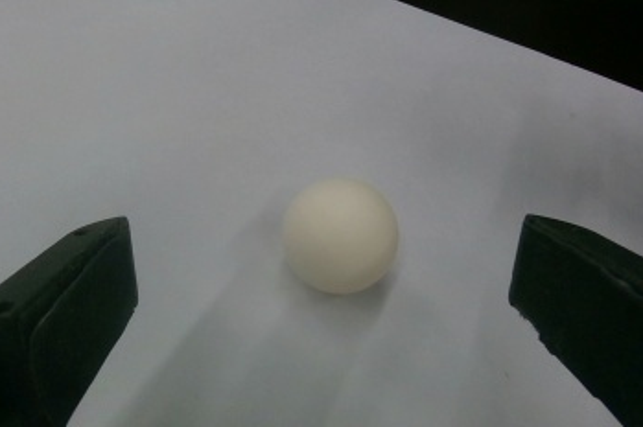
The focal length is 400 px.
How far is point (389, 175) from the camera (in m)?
0.199
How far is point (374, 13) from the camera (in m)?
0.329
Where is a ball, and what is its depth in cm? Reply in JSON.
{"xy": [339, 234], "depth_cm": 12.4}
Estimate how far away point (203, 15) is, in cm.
28.4
